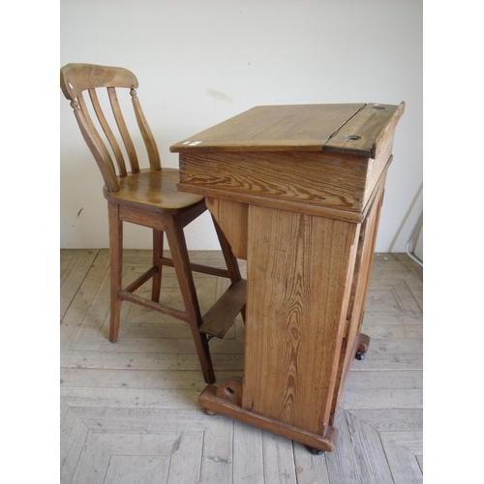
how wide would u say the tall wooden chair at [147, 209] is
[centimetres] approximately 36.4 cm
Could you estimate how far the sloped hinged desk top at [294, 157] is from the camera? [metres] approximately 1.543 m
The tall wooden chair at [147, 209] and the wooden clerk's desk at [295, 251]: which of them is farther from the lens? the tall wooden chair
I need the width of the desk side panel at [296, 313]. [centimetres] approximately 30.5 cm
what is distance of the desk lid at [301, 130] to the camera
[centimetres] approximately 167.5 cm
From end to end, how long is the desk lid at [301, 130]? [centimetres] approximately 67.5 cm
